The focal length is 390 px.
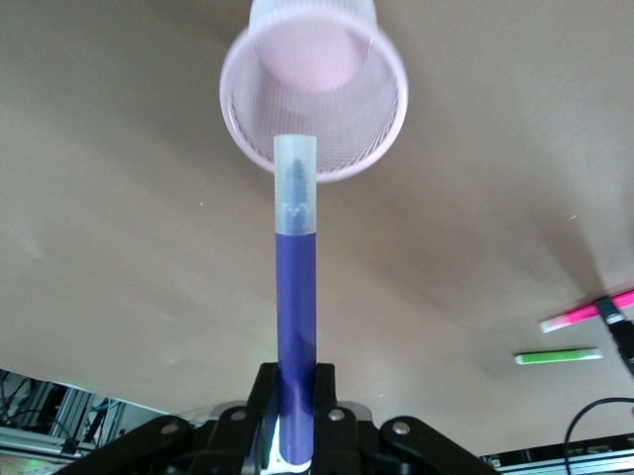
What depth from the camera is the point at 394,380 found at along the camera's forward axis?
700 millimetres

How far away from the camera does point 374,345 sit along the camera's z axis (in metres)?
0.59

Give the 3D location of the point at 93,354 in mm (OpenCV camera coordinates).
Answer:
(-358, 179, 602)

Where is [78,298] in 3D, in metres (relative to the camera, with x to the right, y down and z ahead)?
(-0.304, 0.071, 0.480)

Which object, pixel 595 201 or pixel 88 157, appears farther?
pixel 595 201

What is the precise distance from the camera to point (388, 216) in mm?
377

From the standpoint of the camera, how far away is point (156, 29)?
9.77 inches

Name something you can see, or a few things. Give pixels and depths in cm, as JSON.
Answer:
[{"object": "green pen", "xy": [558, 356], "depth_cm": 61.6}]

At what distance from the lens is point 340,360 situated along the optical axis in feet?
2.07

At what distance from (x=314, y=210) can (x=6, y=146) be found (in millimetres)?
314

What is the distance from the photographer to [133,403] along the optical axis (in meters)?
0.78

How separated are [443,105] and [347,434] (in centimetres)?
25.7

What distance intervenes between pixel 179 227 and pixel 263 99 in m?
0.20

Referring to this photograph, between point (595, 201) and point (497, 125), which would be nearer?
point (497, 125)

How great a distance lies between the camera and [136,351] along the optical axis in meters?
0.60

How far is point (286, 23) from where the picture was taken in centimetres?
16.0

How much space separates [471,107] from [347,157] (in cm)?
12.9

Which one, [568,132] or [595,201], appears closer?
[568,132]
